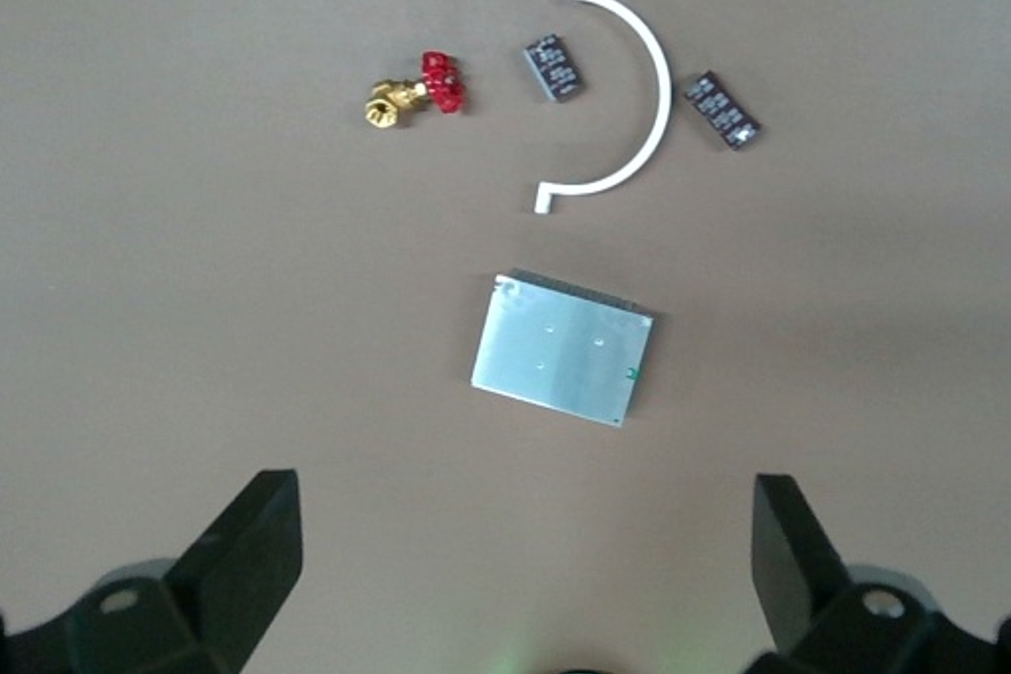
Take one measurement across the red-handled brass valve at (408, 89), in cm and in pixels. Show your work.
Actual span ≈ 7.6 cm
Opposite edges: (370, 98), (459, 78)
Span in pixels = √((459 − 370)² + (98 − 78)²) = 91 px
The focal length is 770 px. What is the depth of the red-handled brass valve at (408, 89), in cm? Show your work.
Distance = focal length × actual span ÷ span in pixels = 770 × 7.6 ÷ 91 = 64.3 cm
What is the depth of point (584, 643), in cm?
71.1
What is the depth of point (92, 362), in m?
0.71
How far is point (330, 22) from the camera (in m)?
0.64
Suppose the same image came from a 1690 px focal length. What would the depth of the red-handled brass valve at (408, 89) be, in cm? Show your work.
Distance = focal length × actual span ÷ span in pixels = 1690 × 7.6 ÷ 91 = 141.1 cm
